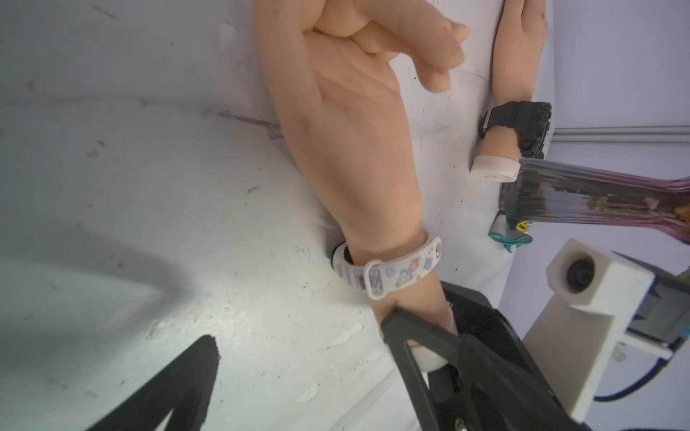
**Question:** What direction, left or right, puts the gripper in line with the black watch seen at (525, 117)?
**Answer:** right

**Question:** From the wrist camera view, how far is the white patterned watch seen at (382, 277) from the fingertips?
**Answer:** approx. 1.6in

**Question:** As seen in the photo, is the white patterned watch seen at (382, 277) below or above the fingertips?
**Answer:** above

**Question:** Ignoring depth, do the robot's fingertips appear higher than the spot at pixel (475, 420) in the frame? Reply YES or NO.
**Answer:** YES

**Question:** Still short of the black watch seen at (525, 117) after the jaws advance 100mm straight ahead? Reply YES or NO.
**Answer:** YES

